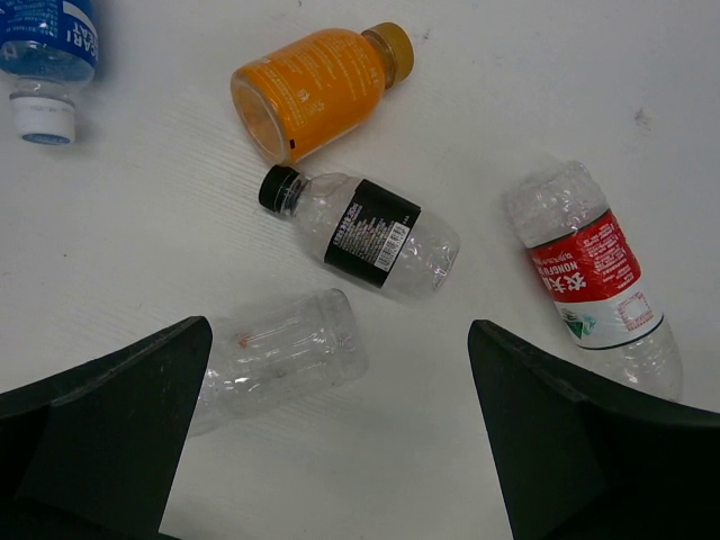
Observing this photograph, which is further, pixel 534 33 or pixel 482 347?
pixel 534 33

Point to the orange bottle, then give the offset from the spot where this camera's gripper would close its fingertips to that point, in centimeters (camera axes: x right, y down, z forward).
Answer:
(321,91), offset (-1.4, -12.3, 10.2)

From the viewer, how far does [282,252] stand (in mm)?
317

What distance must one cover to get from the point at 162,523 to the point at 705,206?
1.642ft

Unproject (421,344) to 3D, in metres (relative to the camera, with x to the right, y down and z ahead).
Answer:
(0.050, 0.052, 0.336)

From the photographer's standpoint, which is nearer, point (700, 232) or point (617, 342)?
point (617, 342)

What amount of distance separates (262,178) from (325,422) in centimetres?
18.4

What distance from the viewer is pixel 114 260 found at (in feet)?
0.984

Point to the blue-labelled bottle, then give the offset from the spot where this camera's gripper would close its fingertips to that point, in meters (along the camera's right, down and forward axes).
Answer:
(45,38), offset (-0.166, -0.149, 0.091)

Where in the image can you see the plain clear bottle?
[276, 358]

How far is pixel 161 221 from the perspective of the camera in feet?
0.996

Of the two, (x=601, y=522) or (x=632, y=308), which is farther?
(x=632, y=308)

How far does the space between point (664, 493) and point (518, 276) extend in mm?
303

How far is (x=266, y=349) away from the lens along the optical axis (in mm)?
318

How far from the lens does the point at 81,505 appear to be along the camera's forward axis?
3.27 inches

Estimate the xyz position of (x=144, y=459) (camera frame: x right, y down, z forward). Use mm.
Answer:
(-52, 45, 107)

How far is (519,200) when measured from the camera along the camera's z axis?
0.317 m

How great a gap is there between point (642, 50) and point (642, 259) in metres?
0.171

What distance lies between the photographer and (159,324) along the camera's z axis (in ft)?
1.004

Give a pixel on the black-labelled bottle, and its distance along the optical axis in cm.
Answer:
(366, 231), 26.9 cm

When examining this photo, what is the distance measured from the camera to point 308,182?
0.288 meters

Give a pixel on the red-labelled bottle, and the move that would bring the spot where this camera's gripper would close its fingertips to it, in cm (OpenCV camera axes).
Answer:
(596, 276), offset (16.7, -1.7, 14.2)
